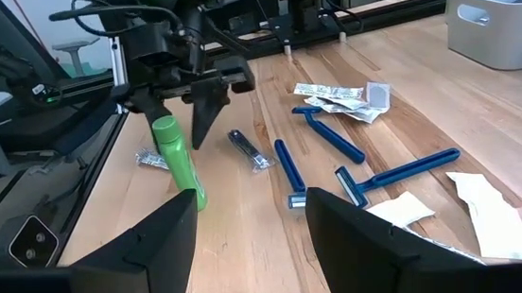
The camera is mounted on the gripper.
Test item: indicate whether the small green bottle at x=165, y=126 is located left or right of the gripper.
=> left
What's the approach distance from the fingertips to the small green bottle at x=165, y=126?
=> 14.7 centimeters
